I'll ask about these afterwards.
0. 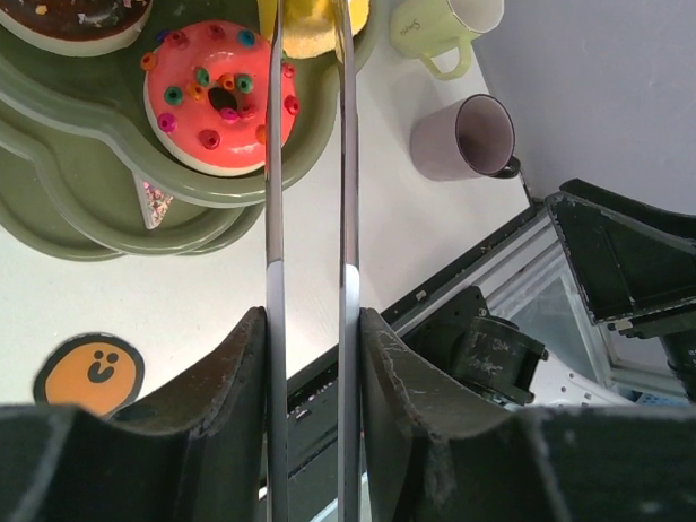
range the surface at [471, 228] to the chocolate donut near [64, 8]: 54.3 cm
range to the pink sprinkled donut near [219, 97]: 20.8 cm
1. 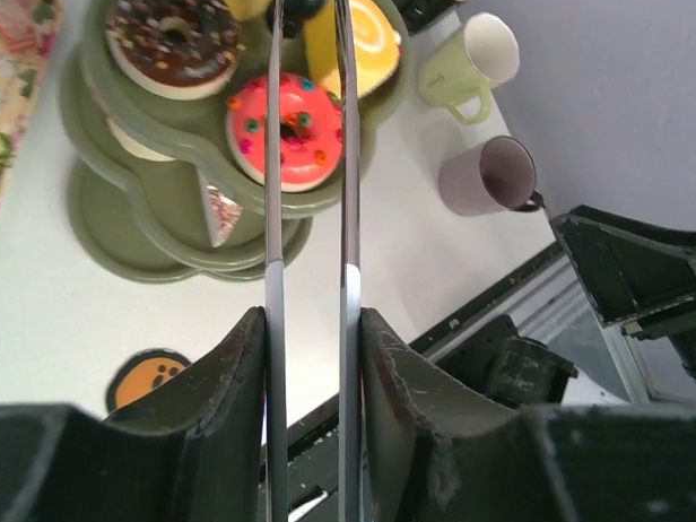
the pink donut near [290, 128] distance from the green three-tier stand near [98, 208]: 28.0 cm
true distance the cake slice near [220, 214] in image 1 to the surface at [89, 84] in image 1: 13.0 cm
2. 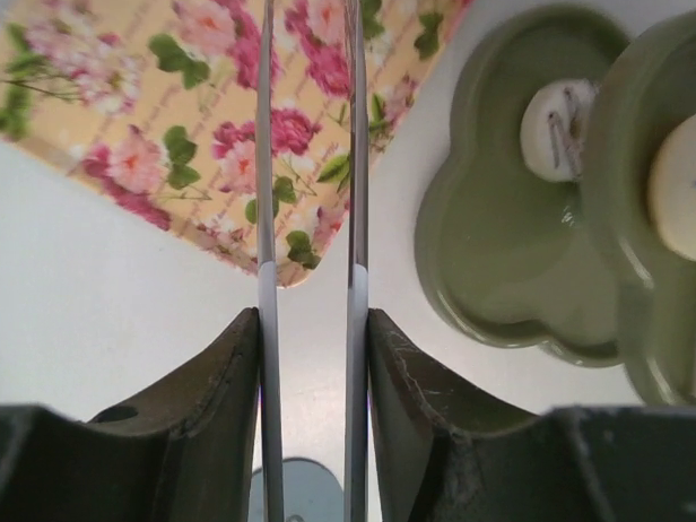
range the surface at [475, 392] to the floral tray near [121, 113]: 26.4 cm
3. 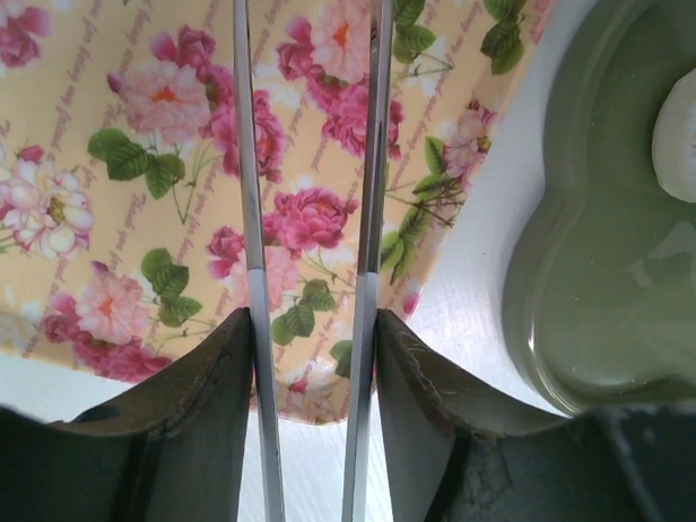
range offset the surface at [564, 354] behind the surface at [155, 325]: 5.5 cm
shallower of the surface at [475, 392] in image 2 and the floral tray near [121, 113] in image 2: The surface at [475, 392] in image 2
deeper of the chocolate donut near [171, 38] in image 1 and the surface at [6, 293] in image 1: The surface at [6, 293] in image 1
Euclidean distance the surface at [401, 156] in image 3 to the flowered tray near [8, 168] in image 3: 15.9 cm
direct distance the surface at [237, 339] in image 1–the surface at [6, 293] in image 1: 42.3 cm
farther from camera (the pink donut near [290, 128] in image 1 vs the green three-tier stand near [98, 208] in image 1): The green three-tier stand
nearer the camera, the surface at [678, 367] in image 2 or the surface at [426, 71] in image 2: The surface at [678, 367] in image 2
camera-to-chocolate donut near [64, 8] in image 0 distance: 18.1 cm
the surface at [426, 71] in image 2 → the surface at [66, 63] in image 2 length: 21.5 cm
